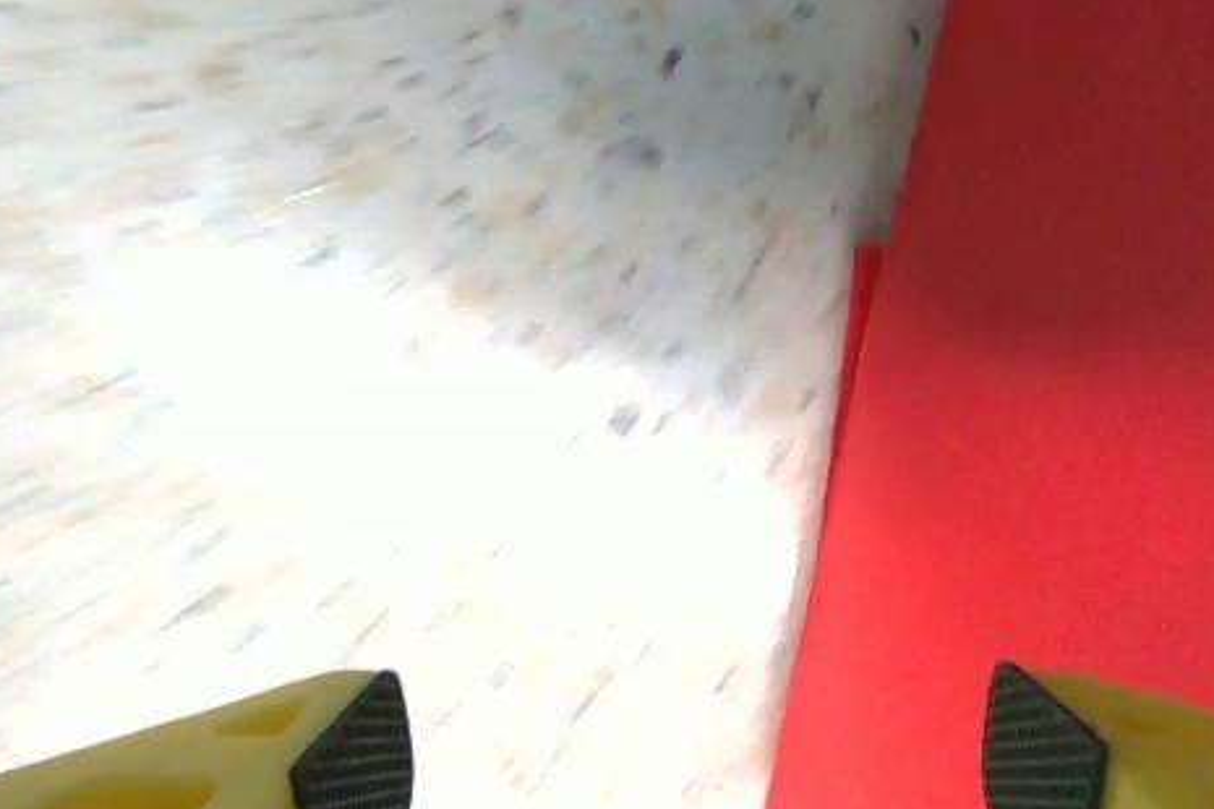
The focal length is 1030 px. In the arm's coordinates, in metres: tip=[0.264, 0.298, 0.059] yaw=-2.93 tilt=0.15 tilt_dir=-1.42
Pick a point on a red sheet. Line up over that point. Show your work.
Red sheet: at (1183, 434)
Going straight down, the gripper lands at: (694, 478)
Error right in the image ~ 0.066 m
Error up in the image ~ 0.006 m
Image right, in the arm's axes = (cos(yaw), sin(yaw)) = (cos(-2.93), sin(-2.93)) = (-0.978, -0.210)
Image up, in the arm's axes = (-sin(yaw), cos(yaw)) = (0.210, -0.978)
Move = error right * image right + error up * image up = 0.066 * (-0.978, -0.210) + 0.006 * (0.210, -0.978) = (-0.063, -0.020) m
Goal = tip + move = (0.264, 0.298) + (-0.063, -0.020) = (0.201, 0.278) m
Length of the move = sqrt((-0.063)**2 + (-0.020)**2) = 0.066 m
Already lined up (within 0.02 m)? 0.066 >= 0.02, so no
